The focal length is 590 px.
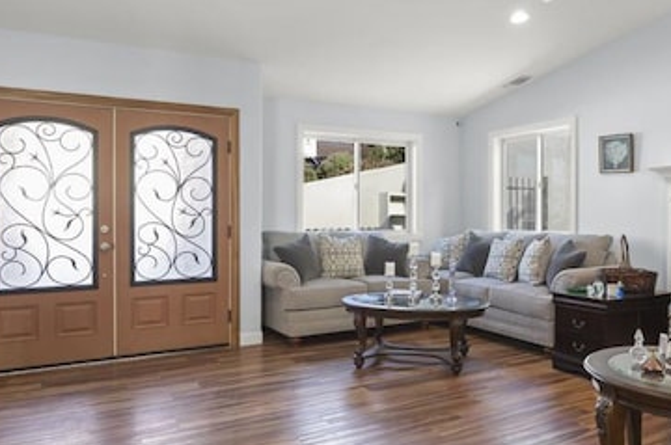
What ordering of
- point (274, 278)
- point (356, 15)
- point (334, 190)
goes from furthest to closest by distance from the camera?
point (334, 190)
point (274, 278)
point (356, 15)

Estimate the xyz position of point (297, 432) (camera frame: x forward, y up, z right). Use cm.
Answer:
(324, -113, -19)

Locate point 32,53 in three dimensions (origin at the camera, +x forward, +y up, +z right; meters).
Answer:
(4.67, 1.27, -2.23)

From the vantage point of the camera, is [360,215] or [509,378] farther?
[360,215]

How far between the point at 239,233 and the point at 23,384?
1.91 m

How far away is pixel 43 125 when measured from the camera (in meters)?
4.75

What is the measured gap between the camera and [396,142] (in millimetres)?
6947

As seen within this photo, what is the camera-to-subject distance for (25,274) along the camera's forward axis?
186 inches

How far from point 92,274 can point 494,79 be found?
4.17 m

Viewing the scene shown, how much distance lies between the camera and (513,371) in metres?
4.34

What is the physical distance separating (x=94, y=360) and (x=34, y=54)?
2380 mm

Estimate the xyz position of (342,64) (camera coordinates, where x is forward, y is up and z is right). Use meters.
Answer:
(5.43, 1.46, 0.08)

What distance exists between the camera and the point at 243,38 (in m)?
4.84

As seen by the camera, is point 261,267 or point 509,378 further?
point 261,267

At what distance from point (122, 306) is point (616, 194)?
4.39m

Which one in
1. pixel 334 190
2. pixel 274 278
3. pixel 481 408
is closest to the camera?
pixel 481 408

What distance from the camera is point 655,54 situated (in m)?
4.80

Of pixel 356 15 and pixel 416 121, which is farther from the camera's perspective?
pixel 416 121

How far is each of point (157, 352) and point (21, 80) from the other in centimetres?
234

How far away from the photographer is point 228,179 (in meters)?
5.28

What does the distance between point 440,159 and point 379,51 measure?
89.4 inches

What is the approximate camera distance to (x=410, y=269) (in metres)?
5.76

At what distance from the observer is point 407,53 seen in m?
5.25
